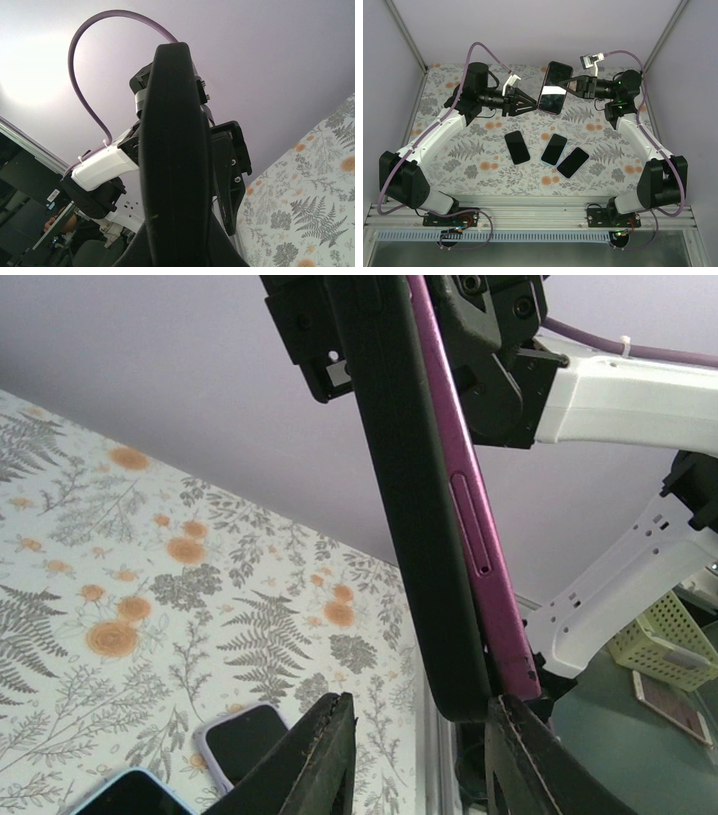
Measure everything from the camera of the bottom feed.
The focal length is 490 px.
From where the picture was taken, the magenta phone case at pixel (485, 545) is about 10cm away.
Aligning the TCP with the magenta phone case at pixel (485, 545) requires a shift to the right.
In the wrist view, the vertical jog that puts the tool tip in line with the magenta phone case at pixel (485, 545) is 3cm up.
